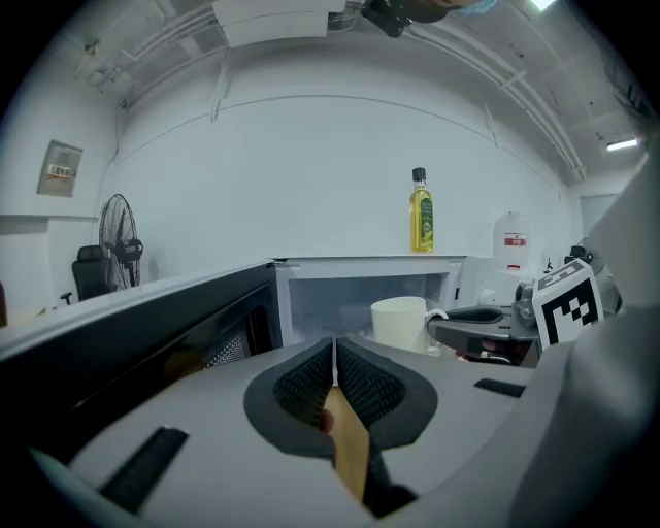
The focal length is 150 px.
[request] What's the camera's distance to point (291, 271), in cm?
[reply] 20.5 centimeters
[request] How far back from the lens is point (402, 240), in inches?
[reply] 18.2 inches
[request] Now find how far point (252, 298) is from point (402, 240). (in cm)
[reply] 45.7 centimeters
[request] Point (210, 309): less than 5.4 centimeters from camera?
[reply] nope
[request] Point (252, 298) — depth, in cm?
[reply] 12.9 centimeters
